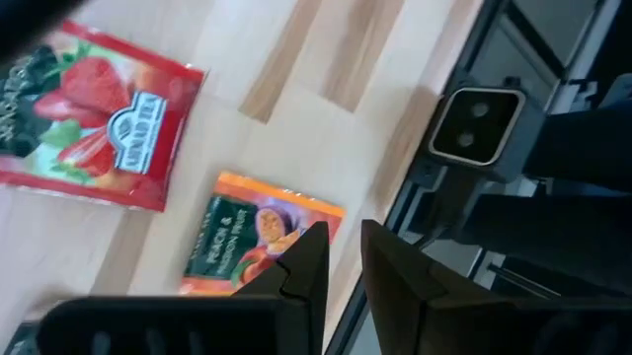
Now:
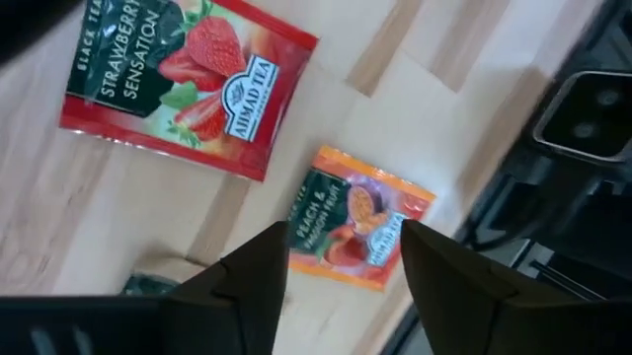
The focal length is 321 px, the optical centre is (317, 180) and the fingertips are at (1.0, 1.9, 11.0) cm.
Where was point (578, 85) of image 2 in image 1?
[455, 101]
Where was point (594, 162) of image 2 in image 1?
[477, 167]
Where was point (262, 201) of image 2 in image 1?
[165, 232]
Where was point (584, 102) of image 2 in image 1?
[462, 115]
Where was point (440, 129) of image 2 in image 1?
[343, 148]
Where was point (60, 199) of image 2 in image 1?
out of view
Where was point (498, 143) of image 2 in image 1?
[402, 156]
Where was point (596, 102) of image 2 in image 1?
[472, 114]
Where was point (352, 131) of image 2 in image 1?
[252, 156]
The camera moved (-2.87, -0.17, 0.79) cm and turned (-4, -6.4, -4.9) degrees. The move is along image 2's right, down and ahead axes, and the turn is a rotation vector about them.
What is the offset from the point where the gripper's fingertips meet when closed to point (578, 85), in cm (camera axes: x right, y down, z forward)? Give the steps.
Same point in image 1: (455, 101)
Lens distortion: small
With the camera's turn undone = (455, 101) rotated by (4, 6.4, 4.9) degrees = (511, 86)
Parallax in x = 511 − 578 = -67 px
Pixels from centre = 511 − 317 = 194 px
Depth = (focal length × move right − pixels from centre × move ahead) ÷ parallax = (321 × (-2.87) − 194 × 0.79) ÷ (-67) = (-921.27 − 153.26) ÷ (-67) = -1074.53 ÷ (-67) = 16.0 cm
Right of the camera ≈ 13.2 cm
Down from the camera ≈ -4.8 cm
From the fingertips = (right, down, depth) − fingertips = (13.2, -4.8, 16.0) − (1.0, 1.9, 11.0) = (12.2, -6.7, 5.0) cm
Between the fingers? no
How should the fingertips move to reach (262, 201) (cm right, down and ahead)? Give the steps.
Same point in image 1: (165, 232)
Lens distortion: small
With the camera's turn undone = (165, 232) rotated by (4, 6.4, 4.9) degrees = (205, 196)
Parallax in x = 205 − 262 = -57 px
Pixels from centre = 205 − 317 = -112 px
Depth = (focal length × move right − pixels from centre × move ahead) ÷ parallax = (321 × (-2.87) − (-112) × 0.79) ÷ (-57) = (-921.27 − (-88.48)) ÷ (-57) = -832.79 ÷ (-57) = 14.6 cm
Right of the camera = (x − centre x) × depth ÷ focal length = (262 − 317) × 14.6 ÷ 321 = -2.5 cm
Down from the camera = (y − centre y) × depth ÷ focal length = (201 − 180) × 14.6 ÷ 321 = 1.0 cm
From the fingertips = (right, down, depth) − fingertips = (-2.5, 1.0, 14.6) − (1.0, 1.9, 11.0) = (-3.5, -0.9, 3.6) cm
Between the fingers? no
